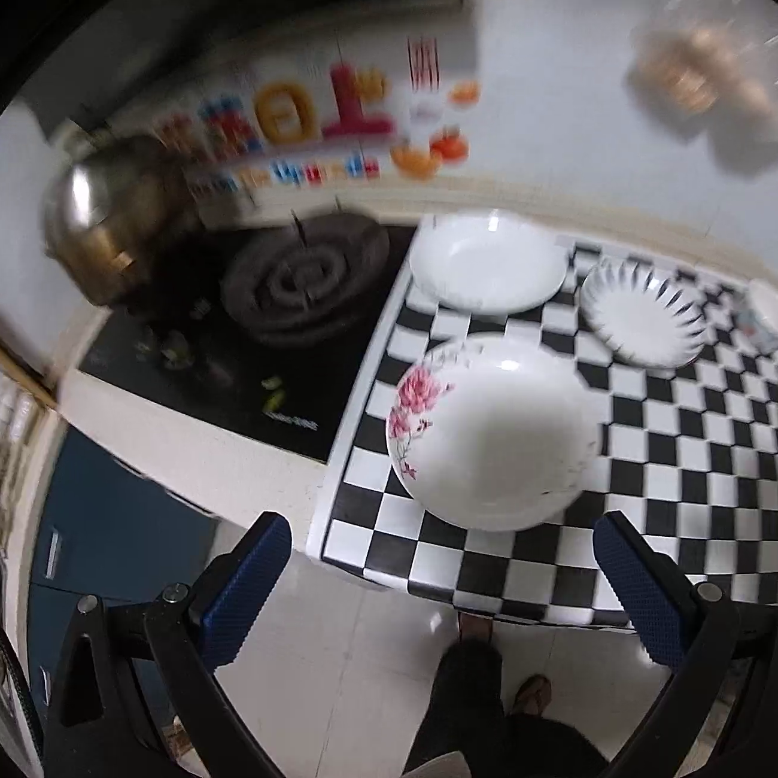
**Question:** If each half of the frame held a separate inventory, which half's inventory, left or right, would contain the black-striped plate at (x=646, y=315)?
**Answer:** right

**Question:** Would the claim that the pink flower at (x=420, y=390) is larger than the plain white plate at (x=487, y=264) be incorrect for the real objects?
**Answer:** yes

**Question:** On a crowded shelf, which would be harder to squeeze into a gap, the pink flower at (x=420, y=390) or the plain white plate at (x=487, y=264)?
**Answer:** the plain white plate

